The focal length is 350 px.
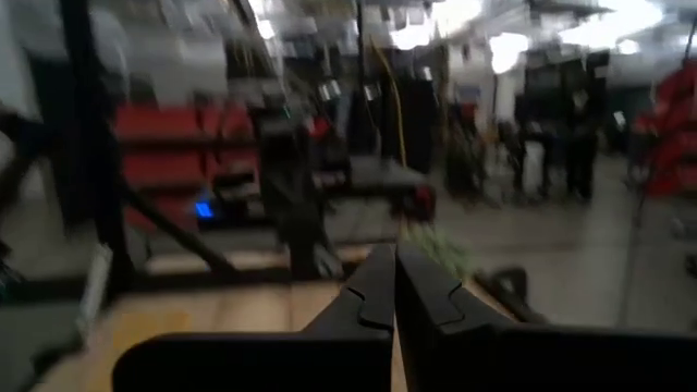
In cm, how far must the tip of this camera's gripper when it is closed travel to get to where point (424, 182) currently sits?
104.2

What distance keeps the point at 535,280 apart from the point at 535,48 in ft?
10.63

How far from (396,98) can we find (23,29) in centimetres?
375.3

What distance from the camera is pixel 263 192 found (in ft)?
1.53

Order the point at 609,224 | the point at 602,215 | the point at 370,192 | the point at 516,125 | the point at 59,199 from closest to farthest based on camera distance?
the point at 370,192
the point at 59,199
the point at 609,224
the point at 602,215
the point at 516,125

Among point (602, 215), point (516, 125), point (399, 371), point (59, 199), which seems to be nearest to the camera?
point (399, 371)

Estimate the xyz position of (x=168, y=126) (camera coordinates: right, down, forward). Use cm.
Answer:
(-116.9, -45.2, 224.9)

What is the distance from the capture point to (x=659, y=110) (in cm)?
339.5

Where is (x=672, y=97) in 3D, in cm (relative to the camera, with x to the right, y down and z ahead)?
(297.3, -93.2, 326.7)

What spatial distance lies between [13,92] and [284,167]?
4.26 metres

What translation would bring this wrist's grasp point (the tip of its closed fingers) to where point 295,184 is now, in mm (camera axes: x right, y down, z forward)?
(-83, -36, 350)

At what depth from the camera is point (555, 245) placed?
3198mm

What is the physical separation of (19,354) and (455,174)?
178.46 inches

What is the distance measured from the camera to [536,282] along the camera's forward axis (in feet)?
8.21

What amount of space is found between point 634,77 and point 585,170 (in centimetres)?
129.8

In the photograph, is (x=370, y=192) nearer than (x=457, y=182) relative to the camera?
Yes

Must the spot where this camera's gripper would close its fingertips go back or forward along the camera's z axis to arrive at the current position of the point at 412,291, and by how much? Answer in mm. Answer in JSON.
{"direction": "back", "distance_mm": 32}

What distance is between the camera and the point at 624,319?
2.05 meters

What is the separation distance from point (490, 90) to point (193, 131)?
12.180 ft

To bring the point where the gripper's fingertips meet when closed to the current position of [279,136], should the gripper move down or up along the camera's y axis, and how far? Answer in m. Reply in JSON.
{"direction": "up", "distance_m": 0.100}

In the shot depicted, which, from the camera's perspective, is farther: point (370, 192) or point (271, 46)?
point (271, 46)

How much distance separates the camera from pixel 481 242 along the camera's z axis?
10.704 feet

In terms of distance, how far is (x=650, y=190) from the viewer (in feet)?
11.53

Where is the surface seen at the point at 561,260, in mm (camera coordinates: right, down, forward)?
(1693, 509, 2855)

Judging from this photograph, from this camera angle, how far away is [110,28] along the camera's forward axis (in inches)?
140.77

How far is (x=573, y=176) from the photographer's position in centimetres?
438.6
